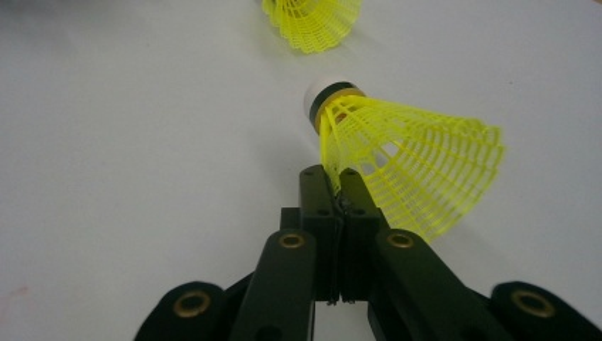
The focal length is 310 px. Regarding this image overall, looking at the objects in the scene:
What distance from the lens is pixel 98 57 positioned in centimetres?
21.5

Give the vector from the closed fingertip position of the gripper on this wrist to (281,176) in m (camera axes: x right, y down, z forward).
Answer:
(-0.019, -0.003, 0.054)

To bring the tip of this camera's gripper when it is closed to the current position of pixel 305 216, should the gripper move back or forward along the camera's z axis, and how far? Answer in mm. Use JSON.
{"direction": "back", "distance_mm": 35}

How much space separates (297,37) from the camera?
231mm

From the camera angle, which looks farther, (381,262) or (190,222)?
(190,222)

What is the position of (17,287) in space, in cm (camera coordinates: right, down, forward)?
(-11.9, 4.9, 12.9)

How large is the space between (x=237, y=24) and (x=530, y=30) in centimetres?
24.8

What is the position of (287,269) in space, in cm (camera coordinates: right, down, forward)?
(-0.3, 2.0, 6.2)

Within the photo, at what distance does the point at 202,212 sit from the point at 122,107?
9.3cm

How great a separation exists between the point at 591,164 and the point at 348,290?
0.626ft

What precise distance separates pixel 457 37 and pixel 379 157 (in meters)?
0.153

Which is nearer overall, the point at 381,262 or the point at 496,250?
the point at 381,262

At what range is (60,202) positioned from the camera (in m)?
0.152

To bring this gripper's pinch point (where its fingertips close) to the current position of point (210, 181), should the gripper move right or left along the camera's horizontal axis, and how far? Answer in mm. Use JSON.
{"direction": "left", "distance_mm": 56}

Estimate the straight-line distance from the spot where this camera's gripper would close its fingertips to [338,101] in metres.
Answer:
0.046

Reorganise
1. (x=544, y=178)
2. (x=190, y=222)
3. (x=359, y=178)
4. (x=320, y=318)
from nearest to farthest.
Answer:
(x=359, y=178) < (x=320, y=318) < (x=190, y=222) < (x=544, y=178)

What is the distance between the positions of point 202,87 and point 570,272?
0.735ft

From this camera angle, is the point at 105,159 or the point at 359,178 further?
the point at 105,159

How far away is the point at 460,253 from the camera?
14.6 centimetres

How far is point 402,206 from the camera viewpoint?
158 millimetres

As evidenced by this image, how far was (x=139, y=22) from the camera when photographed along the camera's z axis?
24.2 centimetres

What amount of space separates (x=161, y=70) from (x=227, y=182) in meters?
0.106

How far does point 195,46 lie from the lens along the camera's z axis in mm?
228

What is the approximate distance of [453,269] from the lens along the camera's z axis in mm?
141

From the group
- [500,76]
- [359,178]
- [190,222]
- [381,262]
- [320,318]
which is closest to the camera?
[381,262]

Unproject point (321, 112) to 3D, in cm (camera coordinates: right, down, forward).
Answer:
(1.0, -2.6, 14.3)

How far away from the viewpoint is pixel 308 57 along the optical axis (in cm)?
22.7
